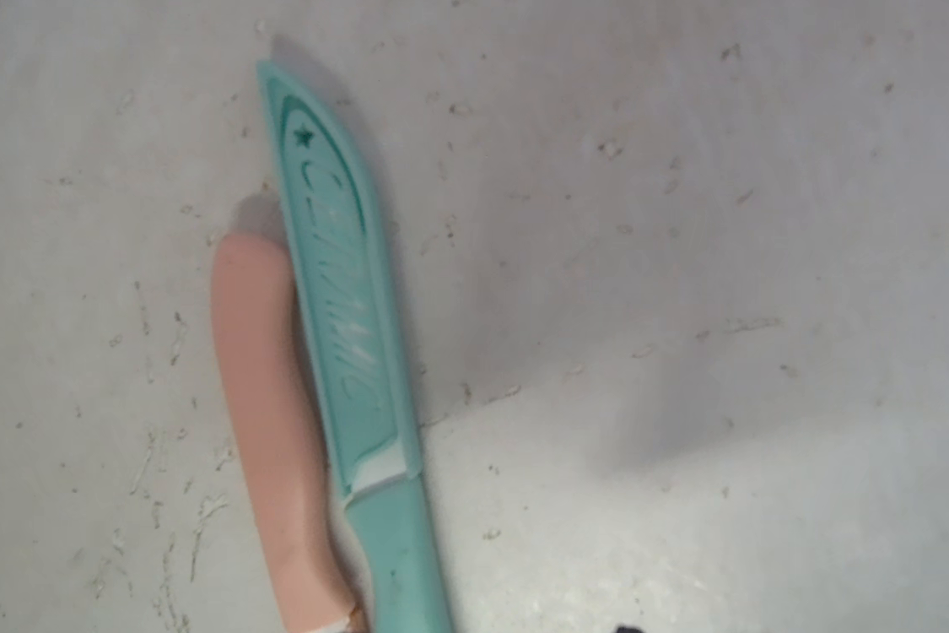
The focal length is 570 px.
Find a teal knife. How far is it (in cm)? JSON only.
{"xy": [331, 201], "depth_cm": 11.7}
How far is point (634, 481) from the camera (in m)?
0.122
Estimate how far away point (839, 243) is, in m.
0.106
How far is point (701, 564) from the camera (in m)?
0.123
